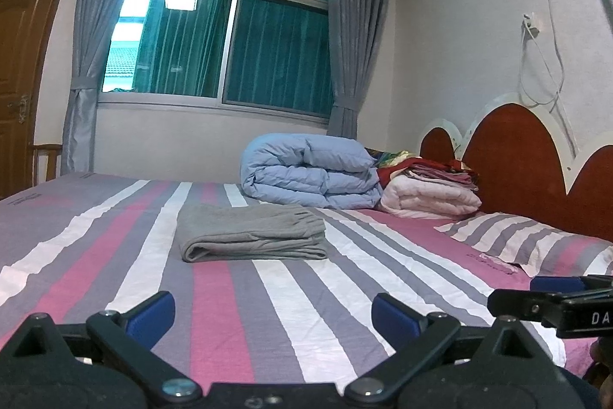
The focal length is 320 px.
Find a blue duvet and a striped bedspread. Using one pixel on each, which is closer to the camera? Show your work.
Blue duvet: at (306, 170), depth ≈ 115.1 cm
Striped bedspread: at (78, 245), depth ≈ 49.3 cm
Comparison: 49.3 < 115.1
Closer to the camera: striped bedspread
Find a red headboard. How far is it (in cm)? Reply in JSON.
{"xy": [511, 150], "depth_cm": 107.3}
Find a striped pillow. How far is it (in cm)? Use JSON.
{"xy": [527, 243], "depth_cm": 69.3}
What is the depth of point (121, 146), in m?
1.732
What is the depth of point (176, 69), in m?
1.785
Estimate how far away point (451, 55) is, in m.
1.473
